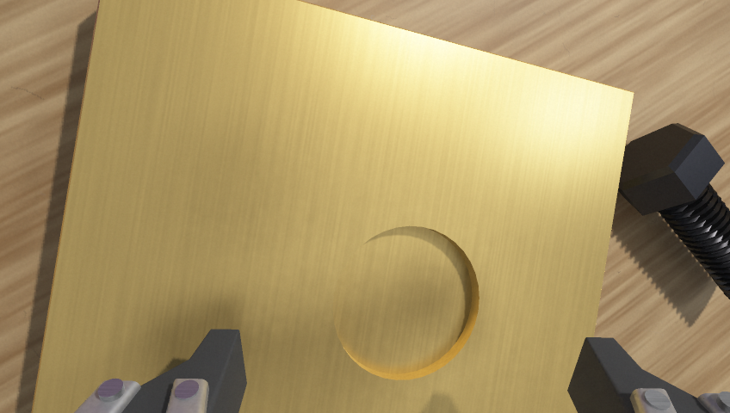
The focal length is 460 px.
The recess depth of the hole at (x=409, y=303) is 5 mm.
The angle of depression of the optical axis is 75 degrees.
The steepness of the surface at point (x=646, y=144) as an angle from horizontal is 90 degrees.
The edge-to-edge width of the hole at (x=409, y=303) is 48 mm.
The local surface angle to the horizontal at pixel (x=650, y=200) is 60 degrees.
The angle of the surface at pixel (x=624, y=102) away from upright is 90 degrees.
